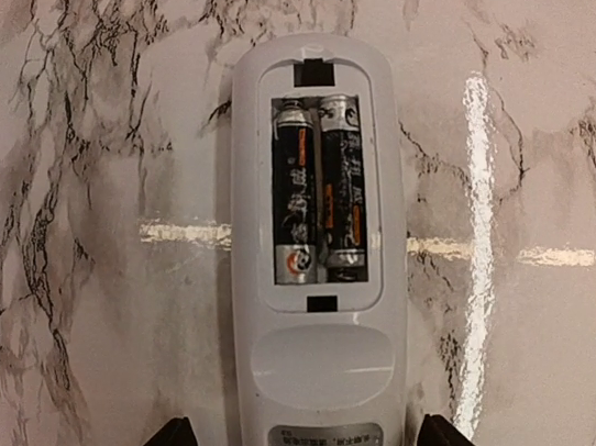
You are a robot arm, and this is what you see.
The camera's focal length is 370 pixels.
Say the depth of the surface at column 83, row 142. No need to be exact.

11 centimetres.

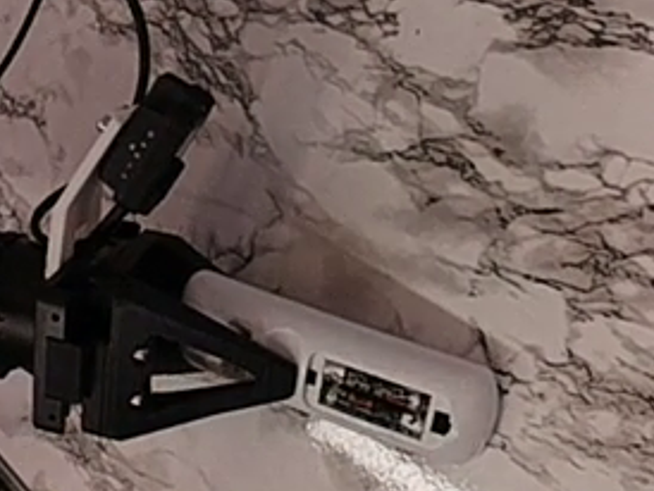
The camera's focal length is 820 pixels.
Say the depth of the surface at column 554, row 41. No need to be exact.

32 centimetres.

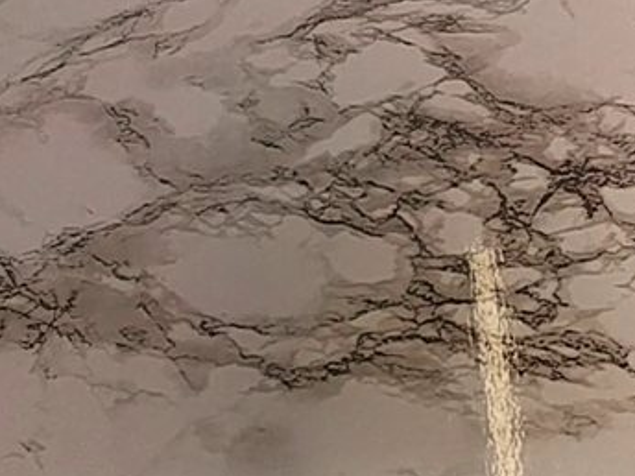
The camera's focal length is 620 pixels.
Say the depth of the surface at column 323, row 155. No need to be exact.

30 centimetres.

